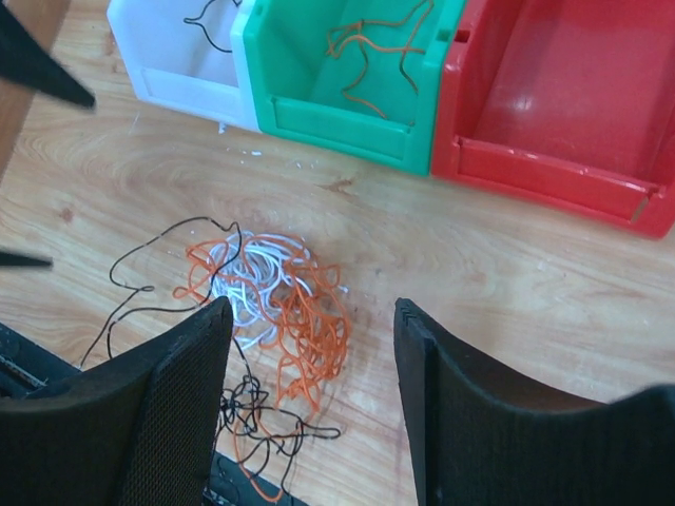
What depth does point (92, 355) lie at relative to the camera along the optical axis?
370 millimetres

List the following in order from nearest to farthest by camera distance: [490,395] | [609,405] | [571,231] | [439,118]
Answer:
[609,405] → [490,395] → [439,118] → [571,231]

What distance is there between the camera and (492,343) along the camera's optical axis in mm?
265

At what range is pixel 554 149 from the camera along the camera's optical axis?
10.50 inches

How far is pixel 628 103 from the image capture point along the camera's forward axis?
25.7 cm

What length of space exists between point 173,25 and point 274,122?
0.136m

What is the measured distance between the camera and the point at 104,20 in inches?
16.80

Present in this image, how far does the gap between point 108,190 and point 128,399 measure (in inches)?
14.52

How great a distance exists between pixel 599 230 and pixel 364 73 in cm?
18.1

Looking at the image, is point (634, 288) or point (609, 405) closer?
point (609, 405)

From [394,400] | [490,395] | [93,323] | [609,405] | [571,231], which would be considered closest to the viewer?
[609,405]

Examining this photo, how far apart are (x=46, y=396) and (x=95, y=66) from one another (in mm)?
444

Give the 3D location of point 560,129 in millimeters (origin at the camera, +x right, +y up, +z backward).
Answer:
(132, 73, -267)

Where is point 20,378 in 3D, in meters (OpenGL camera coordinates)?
(-0.288, -0.115, -0.406)

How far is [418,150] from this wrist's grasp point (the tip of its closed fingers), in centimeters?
14.1

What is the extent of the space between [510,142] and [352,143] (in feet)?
0.315

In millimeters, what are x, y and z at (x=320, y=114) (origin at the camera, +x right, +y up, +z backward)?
(-11, 85, -276)

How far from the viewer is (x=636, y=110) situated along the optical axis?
25.6cm

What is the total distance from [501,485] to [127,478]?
2.24 inches

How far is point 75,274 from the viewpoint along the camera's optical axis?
1.281ft

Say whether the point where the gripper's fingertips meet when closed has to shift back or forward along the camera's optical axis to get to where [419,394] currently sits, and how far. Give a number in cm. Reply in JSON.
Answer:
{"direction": "back", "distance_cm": 4.3}

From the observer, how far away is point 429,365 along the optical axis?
0.312 ft

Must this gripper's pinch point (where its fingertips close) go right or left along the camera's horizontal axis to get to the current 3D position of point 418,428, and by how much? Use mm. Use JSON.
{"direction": "right", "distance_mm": 27}

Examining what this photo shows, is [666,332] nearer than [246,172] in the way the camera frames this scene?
Yes

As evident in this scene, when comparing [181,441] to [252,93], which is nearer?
[181,441]

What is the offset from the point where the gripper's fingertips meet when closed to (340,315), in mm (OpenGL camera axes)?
(9, -23, -151)

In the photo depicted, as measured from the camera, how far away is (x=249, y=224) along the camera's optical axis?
335mm
